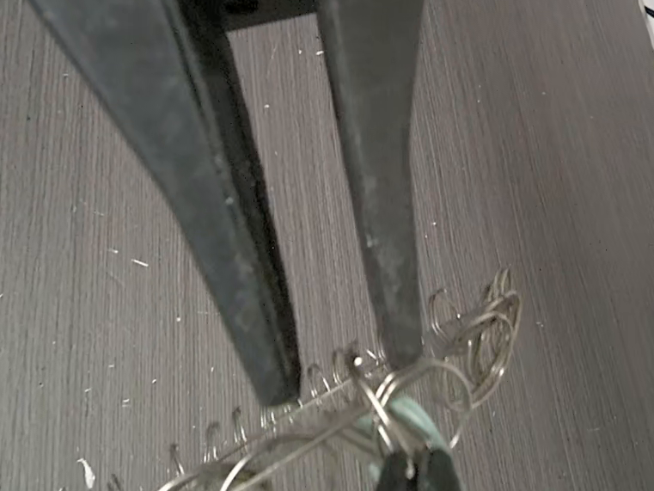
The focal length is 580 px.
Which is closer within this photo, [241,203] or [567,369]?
[241,203]

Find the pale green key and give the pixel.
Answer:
(420, 423)

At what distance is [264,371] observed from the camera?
0.091 metres

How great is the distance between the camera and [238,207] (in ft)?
0.279

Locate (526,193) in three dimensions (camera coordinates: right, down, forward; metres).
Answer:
(0.173, -0.042, 0.481)

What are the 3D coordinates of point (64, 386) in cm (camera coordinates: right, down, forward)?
(-14.8, 7.2, 38.1)

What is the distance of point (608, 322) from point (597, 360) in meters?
0.034

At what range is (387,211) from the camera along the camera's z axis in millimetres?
85

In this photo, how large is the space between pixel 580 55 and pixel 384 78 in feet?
1.780

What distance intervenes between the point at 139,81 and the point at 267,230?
0.116 ft

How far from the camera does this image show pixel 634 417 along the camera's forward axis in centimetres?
45.1

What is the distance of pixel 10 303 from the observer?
1.265 feet

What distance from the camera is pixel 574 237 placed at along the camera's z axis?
1.576 feet

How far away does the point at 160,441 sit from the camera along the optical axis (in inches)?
15.09

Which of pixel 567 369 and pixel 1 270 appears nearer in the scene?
pixel 1 270

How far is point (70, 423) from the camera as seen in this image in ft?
1.238

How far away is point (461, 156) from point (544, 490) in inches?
9.57

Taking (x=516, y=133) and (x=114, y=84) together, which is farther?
(x=516, y=133)
